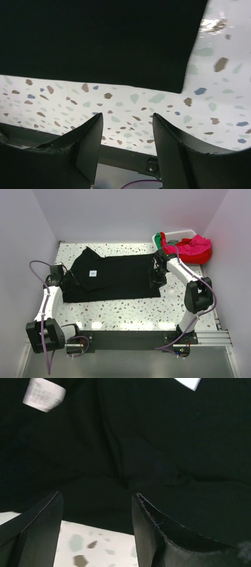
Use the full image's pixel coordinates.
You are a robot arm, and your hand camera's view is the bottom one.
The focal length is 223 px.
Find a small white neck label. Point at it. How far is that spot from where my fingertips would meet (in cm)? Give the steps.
Where the fingertips would meet: at (96, 496), depth ~ 14.8 cm
Small white neck label: at (44, 393), depth ~ 22.1 cm
Ahead = object depth - fingertip depth = 22.1 - 14.8 = 7.3 cm
Right of the fingertips ~ -5.6 cm
Down from the fingertips ~ -9.0 cm
Total distance = sqrt(ahead**2 + right**2 + down**2) = sqrt(7.3**2 + (-5.6)**2 + (-9.0)**2) = 12.9 cm
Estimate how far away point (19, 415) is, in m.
0.219
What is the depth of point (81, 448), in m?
0.245
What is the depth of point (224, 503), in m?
0.327
